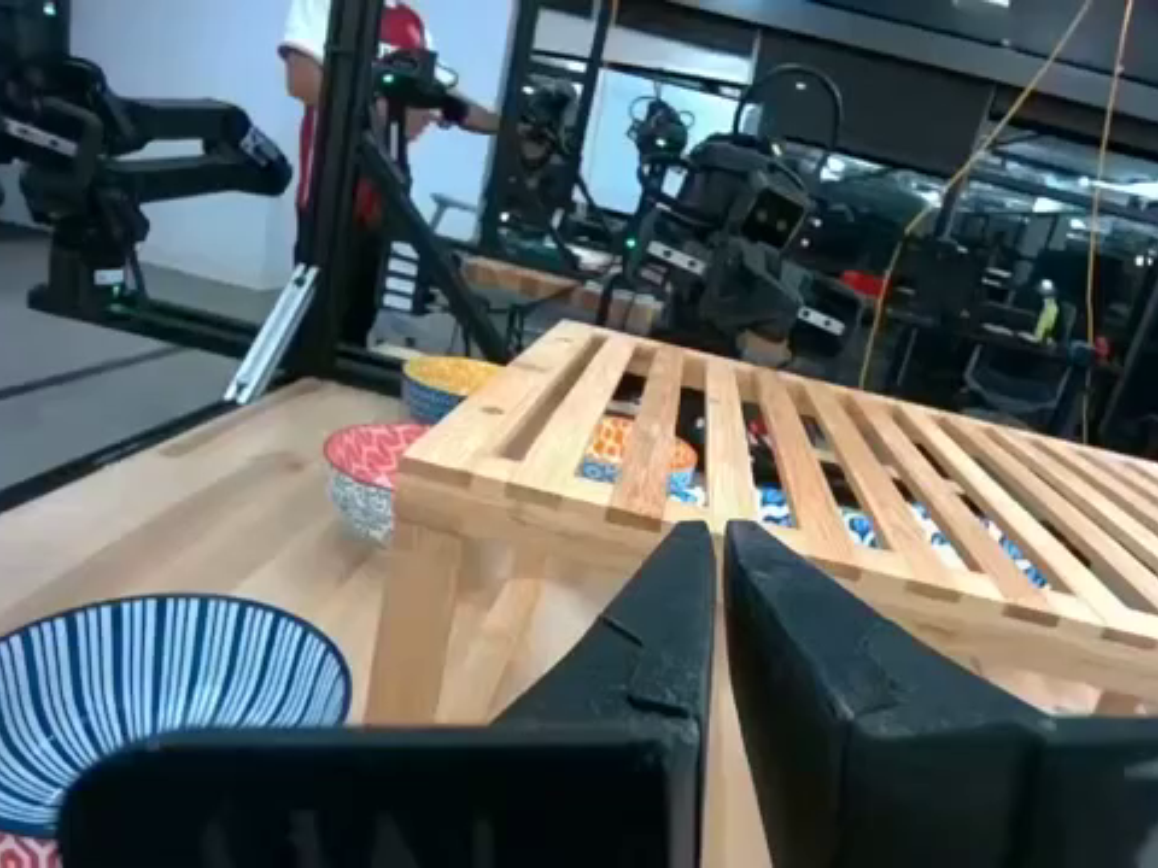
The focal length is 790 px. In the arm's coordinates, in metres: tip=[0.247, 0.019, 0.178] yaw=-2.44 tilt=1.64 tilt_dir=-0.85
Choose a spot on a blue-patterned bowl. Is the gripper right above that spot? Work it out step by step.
Blue-patterned bowl: pixel (133, 666)
Where the gripper would land: (669, 768)
Offset right in the image: about -0.172 m
Offset up in the image: about 0.157 m
Image right, in the arm's axes = (cos(yaw), sin(yaw)) = (cos(-2.44), sin(-2.44)) = (-0.764, -0.645)
Image up, in the arm's axes = (-sin(yaw), cos(yaw)) = (0.645, -0.764)
Move = offset right * image right + offset up * image up = -0.172 * (-0.764, -0.645) + 0.157 * (0.645, -0.764) = (0.233, -0.009) m
Goal = tip + move = (0.247, 0.019) + (0.233, -0.009) = (0.480, 0.010) m
Distance to move = sqrt(0.233^2 + (-0.009)^2) = 0.233 m
Lined up (within 0.02 m)? 0.233 >= 0.02, so no
